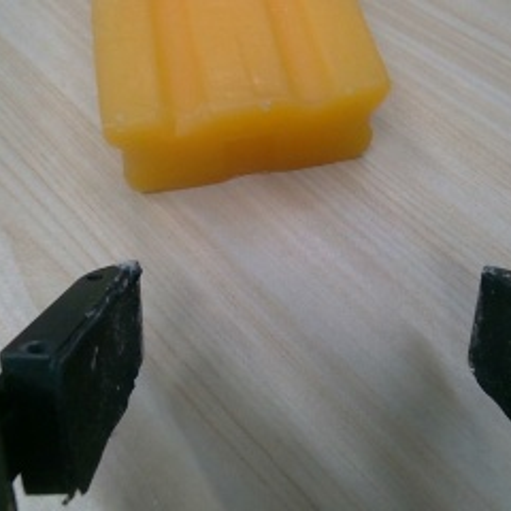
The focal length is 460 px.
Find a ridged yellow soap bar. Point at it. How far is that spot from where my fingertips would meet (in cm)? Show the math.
Where the fingertips would meet: pixel (297, 282), depth ≈ 11.2 cm
Ridged yellow soap bar: pixel (243, 84), depth ≈ 11.3 cm
Forward = object depth − fingertip depth = 11.3 − 11.2 = 0.1 cm
Right of the fingertips ≈ -1.3 cm
Down from the fingertips ≈ -4.8 cm
Distance = √(forward² + right² + down²) = √(0.1² + (-1.3)² + (-4.8)²) = 5.0 cm
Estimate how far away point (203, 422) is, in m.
0.110
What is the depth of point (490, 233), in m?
0.130
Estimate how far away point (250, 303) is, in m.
0.122
